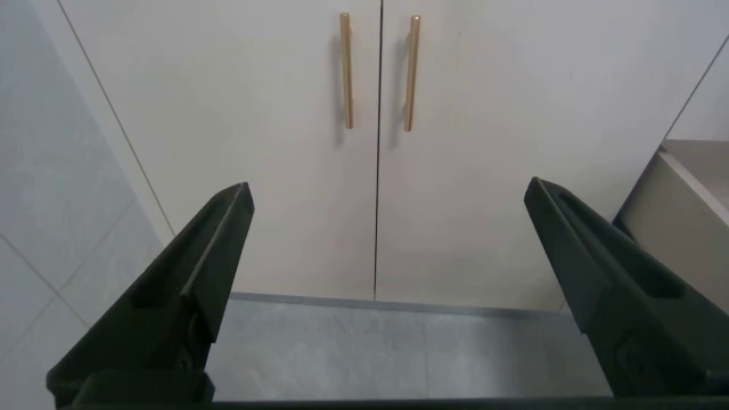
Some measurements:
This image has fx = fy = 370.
What's the distance to the spot at pixel (649,182) from the camera position, in millimetres?
Answer:
557
Report the depth value at the pale cabinet doors at (456,170). Measure in millimetres.
Answer:
555
I'd like the distance from the camera to the spot at pixel (338,129). Measure in millimetres.
Answer:
518
Which is nearer to the camera, would you say: the spot at pixel (451,313) or the spot at pixel (72,222)?
Answer:
spot at pixel (72,222)
